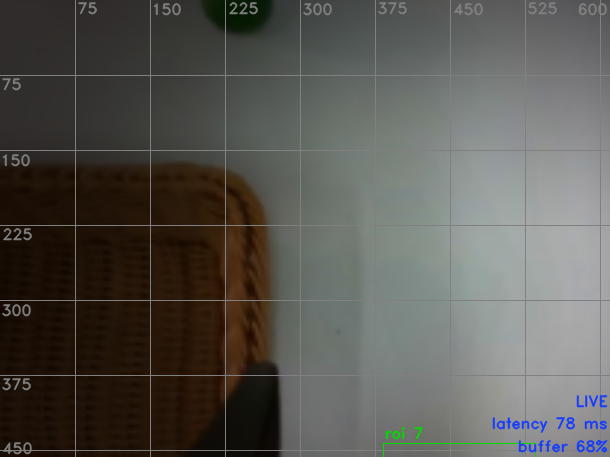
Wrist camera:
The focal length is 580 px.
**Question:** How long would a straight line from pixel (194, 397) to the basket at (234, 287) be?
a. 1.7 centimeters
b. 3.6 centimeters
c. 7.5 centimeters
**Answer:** c

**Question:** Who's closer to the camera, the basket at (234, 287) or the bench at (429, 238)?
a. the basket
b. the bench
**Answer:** a

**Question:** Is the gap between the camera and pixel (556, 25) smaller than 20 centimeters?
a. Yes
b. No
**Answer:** b

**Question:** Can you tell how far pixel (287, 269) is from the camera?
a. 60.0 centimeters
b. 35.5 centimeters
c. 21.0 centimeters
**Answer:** b

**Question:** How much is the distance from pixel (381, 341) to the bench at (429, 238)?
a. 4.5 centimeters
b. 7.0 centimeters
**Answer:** b

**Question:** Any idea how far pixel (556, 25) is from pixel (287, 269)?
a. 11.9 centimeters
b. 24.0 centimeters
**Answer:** b

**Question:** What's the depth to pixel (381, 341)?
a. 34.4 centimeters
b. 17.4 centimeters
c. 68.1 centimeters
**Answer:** a

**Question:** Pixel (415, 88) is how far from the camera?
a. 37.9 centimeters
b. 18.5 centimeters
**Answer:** a

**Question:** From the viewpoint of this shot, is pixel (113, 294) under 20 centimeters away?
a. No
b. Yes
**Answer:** a

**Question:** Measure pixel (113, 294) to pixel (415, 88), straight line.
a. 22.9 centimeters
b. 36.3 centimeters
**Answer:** a

